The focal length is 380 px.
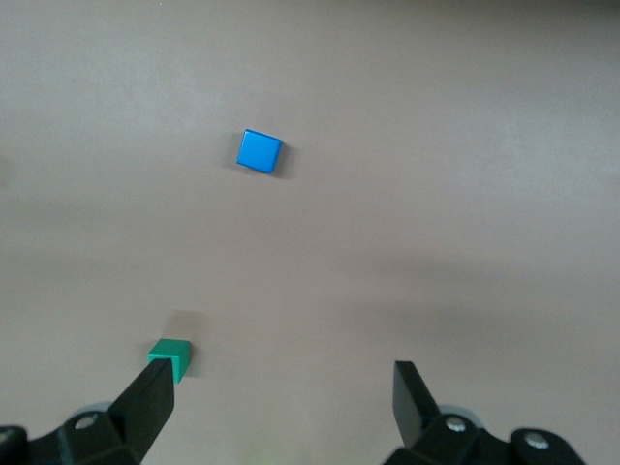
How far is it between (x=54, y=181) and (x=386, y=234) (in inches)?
20.35

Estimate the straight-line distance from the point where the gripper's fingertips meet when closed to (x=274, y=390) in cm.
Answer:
52.5

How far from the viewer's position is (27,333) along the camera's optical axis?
0.616 metres

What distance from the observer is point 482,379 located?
64.2 cm

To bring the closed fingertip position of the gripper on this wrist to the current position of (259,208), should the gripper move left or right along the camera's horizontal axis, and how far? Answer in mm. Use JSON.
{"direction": "left", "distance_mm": 71}

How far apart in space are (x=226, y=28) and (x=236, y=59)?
44 mm

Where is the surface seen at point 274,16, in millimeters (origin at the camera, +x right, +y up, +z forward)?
(-54, 307, 527)

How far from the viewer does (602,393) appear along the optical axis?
0.650 metres

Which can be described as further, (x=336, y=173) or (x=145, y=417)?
(x=336, y=173)

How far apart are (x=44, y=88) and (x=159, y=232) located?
0.865 ft

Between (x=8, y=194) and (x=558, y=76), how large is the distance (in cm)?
84.8

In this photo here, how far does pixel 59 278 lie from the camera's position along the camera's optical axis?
0.598 metres

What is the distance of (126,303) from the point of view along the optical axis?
608mm

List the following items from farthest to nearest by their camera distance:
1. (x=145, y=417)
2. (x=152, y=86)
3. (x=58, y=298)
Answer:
(x=58, y=298)
(x=152, y=86)
(x=145, y=417)

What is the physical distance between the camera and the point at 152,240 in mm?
588

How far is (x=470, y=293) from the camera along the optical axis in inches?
24.05

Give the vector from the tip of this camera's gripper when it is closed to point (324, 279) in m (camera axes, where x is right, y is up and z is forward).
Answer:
(0.029, -0.013, 0.440)

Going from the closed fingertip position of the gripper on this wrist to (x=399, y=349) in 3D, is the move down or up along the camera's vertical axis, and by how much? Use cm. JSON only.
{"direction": "down", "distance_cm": 13.4}

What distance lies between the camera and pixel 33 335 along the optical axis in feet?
2.024

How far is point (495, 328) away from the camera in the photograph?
0.624 m

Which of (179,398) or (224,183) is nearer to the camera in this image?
(224,183)

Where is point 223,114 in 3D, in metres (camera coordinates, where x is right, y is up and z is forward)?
(-0.132, 0.176, 0.552)

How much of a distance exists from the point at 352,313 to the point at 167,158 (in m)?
0.378

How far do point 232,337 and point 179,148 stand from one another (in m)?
0.314

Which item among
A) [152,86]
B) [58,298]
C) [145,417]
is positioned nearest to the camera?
[145,417]

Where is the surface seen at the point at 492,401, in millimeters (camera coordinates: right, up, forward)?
(315, -294, 651)

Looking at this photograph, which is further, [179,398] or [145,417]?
[179,398]
